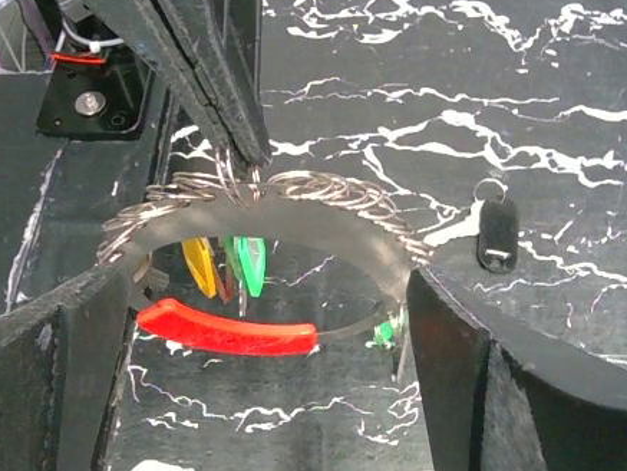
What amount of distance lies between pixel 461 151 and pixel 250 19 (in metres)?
0.214

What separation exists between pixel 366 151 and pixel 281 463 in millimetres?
190

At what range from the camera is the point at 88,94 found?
1.339 ft

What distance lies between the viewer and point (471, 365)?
101 millimetres

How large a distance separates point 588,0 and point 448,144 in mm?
177

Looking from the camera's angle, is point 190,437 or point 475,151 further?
point 475,151

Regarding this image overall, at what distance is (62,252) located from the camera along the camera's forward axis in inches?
14.22

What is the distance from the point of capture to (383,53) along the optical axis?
43.1cm

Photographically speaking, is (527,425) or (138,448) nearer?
(527,425)

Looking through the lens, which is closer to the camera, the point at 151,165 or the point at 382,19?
the point at 151,165

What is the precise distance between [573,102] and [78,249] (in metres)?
0.326

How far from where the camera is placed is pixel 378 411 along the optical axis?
31.3 cm

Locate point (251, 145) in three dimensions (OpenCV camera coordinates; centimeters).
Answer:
(-1.9, -2.7, 18.6)

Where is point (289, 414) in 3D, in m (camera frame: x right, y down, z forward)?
(-0.012, 0.088, 0.313)

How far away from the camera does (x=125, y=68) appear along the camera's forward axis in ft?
1.383

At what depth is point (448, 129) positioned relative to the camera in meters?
0.398

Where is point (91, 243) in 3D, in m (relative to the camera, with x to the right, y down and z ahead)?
(-0.131, 0.004, 0.364)

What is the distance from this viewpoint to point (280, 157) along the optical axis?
38.9 centimetres

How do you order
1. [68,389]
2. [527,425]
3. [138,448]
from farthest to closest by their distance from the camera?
[138,448] → [68,389] → [527,425]

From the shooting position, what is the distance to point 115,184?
385 mm

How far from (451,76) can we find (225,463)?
0.281 meters

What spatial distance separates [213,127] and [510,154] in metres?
0.255

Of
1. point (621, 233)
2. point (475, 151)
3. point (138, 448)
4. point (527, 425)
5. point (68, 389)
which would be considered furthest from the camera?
point (475, 151)
